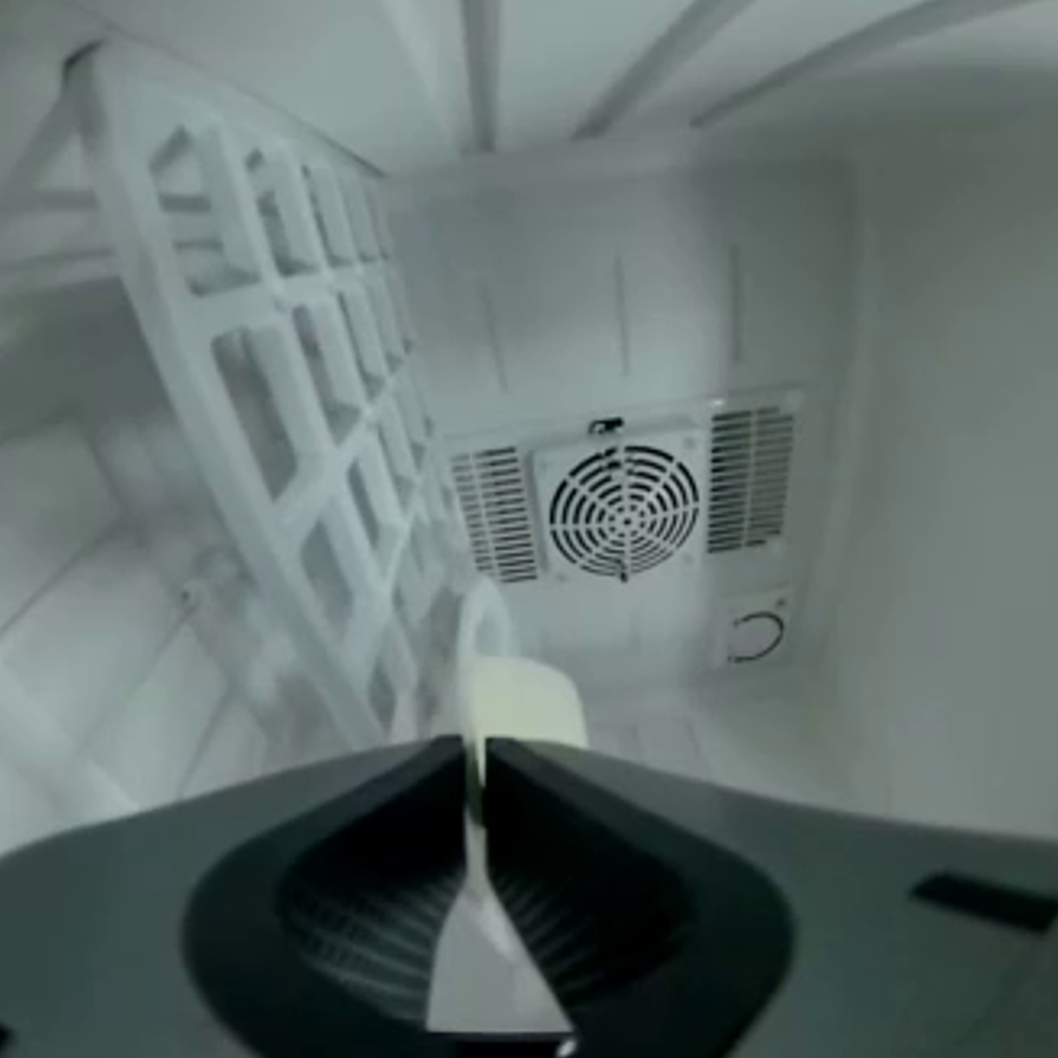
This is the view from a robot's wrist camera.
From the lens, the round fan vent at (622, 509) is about 24.8 centimeters away.
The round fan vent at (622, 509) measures 8.1 centimeters across.
